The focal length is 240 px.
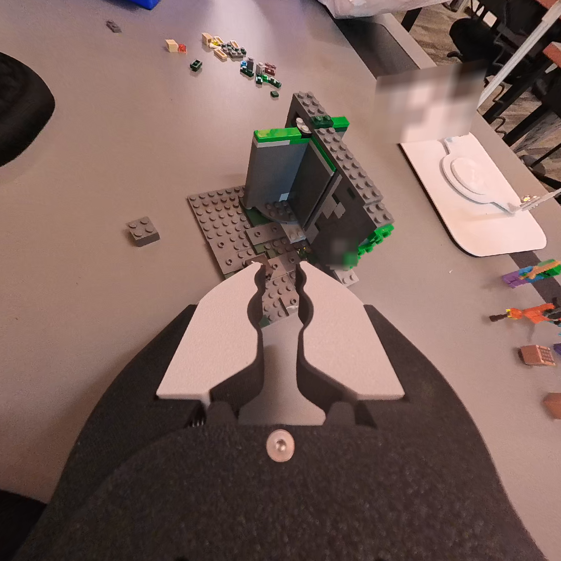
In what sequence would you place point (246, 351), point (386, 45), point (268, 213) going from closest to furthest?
point (246, 351) → point (268, 213) → point (386, 45)

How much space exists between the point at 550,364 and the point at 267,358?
10.11 inches

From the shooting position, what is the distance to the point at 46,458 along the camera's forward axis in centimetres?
12.0

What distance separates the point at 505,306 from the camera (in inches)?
9.74

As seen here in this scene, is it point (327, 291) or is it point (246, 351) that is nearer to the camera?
point (246, 351)

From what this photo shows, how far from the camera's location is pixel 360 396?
0.206 ft

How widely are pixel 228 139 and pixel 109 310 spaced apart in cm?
19.8

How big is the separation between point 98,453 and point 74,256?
0.160 metres

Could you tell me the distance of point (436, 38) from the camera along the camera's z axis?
2722 millimetres

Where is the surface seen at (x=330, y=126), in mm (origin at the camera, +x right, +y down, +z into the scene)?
(34, -106, 163)

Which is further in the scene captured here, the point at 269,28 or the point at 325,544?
the point at 269,28

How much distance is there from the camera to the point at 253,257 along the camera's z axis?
18.2 centimetres

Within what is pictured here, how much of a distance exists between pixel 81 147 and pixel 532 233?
512 millimetres

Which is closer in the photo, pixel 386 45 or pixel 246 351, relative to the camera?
pixel 246 351

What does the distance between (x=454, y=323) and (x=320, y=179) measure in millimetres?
184

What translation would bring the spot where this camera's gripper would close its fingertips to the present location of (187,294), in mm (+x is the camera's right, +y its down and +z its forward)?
(-68, 18, 27)

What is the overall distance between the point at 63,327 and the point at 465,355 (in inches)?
12.12

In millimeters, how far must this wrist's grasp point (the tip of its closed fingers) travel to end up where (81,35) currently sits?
345

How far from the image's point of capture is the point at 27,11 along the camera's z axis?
0.243 metres

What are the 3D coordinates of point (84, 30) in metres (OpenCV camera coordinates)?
(-0.212, -0.269, 0.254)

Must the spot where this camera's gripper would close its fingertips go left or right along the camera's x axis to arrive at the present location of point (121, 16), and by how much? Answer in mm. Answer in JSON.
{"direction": "left", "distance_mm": 188}

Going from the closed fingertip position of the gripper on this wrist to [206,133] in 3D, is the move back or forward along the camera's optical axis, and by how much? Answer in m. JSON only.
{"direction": "forward", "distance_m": 0.095}

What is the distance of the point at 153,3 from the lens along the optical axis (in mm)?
298

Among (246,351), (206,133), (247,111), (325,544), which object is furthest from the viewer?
(247,111)

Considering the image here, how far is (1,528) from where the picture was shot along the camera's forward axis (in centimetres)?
10.0

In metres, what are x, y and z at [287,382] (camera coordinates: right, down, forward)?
(0.005, 0.071, 0.164)

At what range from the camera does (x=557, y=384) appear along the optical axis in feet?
0.733
